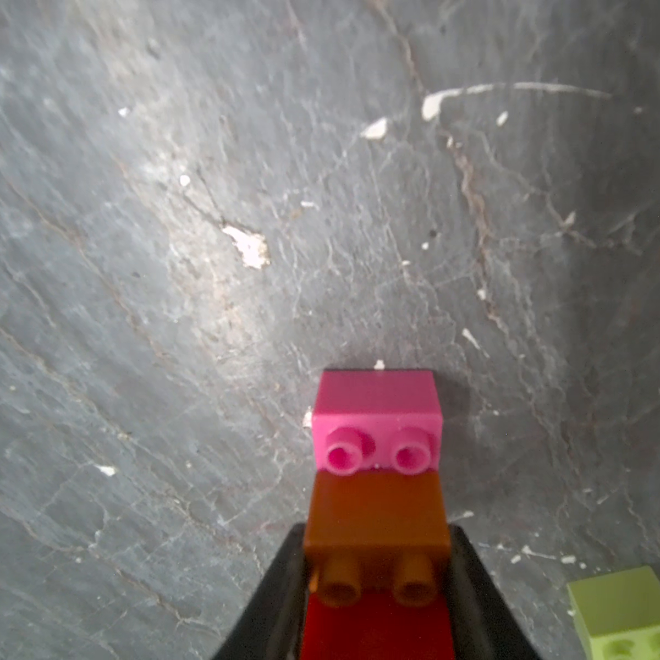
estimated width of the pink brick at [378, 416]:
31 mm.
the pink brick at [378, 416] camera range:
88 mm.
deeper object, the yellow-green brick at [628, 622] vs the orange brick at [375, 537]:
The yellow-green brick.
